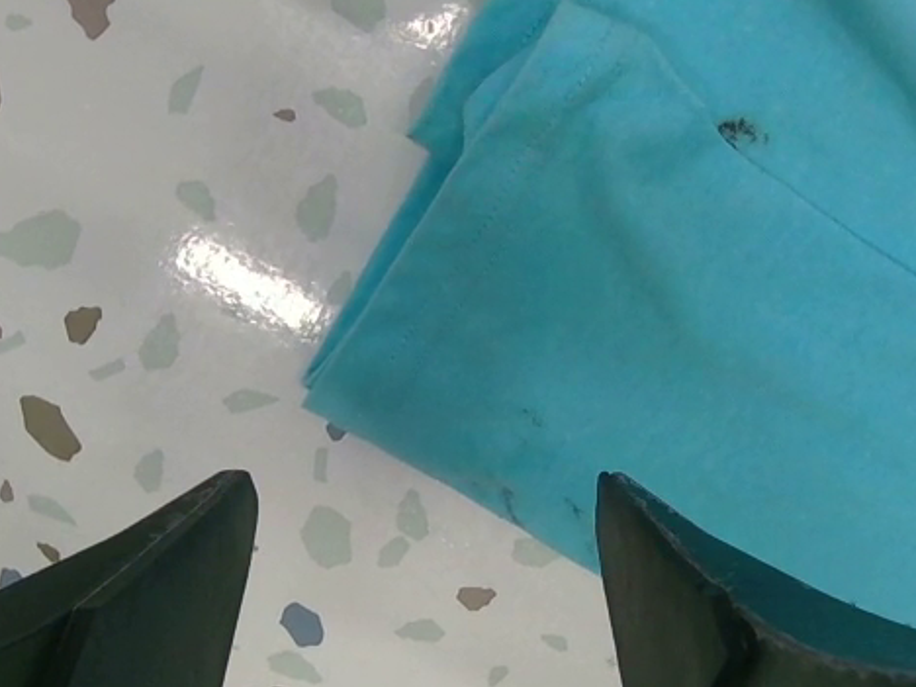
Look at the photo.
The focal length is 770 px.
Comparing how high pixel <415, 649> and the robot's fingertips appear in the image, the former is lower.
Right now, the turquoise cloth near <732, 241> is 0.10 metres from the gripper tips.
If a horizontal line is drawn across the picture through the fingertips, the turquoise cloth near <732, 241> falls above it.
